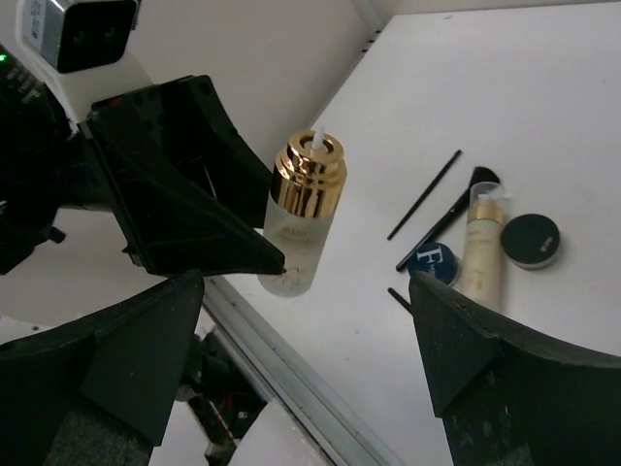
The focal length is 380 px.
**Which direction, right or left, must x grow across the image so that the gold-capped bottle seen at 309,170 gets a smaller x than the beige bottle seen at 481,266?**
right

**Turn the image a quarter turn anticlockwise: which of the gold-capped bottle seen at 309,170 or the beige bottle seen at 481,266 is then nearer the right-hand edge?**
the beige bottle

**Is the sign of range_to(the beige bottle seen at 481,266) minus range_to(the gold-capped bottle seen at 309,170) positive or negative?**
positive

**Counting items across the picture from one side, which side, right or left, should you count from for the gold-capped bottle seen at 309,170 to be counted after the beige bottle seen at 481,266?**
right

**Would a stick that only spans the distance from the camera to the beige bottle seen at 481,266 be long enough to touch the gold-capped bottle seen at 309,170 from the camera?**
yes

